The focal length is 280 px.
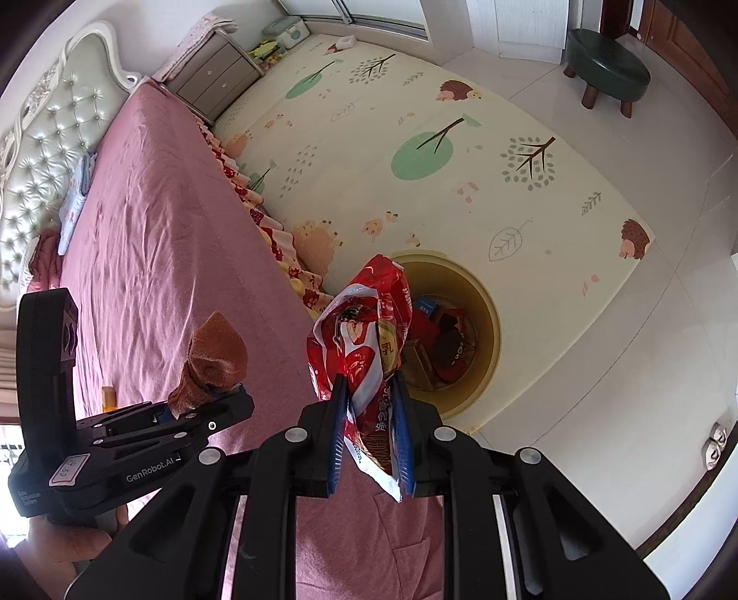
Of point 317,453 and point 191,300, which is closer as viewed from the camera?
point 317,453

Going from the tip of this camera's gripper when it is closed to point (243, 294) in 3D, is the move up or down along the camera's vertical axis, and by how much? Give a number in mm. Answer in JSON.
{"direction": "up", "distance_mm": 59}

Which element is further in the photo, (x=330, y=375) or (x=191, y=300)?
(x=191, y=300)

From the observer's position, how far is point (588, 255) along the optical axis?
573 millimetres

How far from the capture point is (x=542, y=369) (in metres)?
0.602

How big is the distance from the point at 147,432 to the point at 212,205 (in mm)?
505

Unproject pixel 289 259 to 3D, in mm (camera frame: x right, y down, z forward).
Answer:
(-201, -132, 710)

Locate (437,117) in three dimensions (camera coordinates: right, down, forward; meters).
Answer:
(0.232, -0.631, 0.753)

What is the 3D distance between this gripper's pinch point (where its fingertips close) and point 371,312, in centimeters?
3.8

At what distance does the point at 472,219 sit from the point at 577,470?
766 millimetres

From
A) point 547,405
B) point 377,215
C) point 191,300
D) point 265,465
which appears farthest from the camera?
point 377,215

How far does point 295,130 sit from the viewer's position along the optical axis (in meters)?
0.945

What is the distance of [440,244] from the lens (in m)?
0.719

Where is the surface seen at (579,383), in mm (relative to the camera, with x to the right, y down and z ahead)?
(548, 190, 564)

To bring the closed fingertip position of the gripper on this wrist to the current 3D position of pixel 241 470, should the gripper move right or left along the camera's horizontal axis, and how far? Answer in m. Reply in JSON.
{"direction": "left", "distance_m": 0.036}

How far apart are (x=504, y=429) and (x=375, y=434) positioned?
674 mm

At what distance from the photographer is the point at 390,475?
0.098m

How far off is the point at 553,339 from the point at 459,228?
38.3 cm

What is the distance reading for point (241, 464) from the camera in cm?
6.7

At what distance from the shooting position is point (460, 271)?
43.4 centimetres

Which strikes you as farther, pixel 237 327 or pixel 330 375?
pixel 237 327

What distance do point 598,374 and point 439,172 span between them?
71.8 cm

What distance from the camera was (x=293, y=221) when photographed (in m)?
0.876

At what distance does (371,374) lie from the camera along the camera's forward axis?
10.7cm

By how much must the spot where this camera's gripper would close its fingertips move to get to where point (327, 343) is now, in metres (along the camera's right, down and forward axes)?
(-0.020, -0.021, 0.001)

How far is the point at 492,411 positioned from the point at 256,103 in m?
1.644

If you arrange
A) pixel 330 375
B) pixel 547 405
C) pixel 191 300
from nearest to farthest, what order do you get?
pixel 330 375 < pixel 191 300 < pixel 547 405
